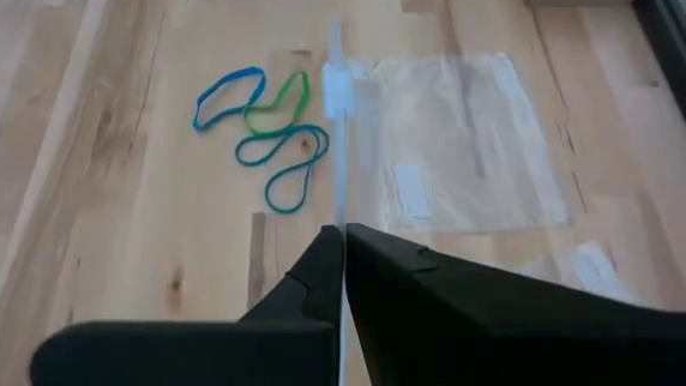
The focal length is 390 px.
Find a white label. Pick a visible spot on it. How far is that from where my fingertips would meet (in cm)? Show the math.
Where the fingertips would meet: pixel (341, 238), depth ~ 10.9 cm
White label: pixel (407, 174), depth ~ 30.5 cm
Ahead = object depth - fingertip depth = 30.5 - 10.9 = 19.6 cm
Right of the fingertips ~ 7.0 cm
Down from the fingertips ~ -1.7 cm
Distance = sqrt(ahead**2 + right**2 + down**2) = sqrt(19.6**2 + 7.0**2 + (-1.7)**2) = 20.9 cm
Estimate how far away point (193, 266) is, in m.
0.276
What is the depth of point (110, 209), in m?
0.294
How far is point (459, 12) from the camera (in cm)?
37.6
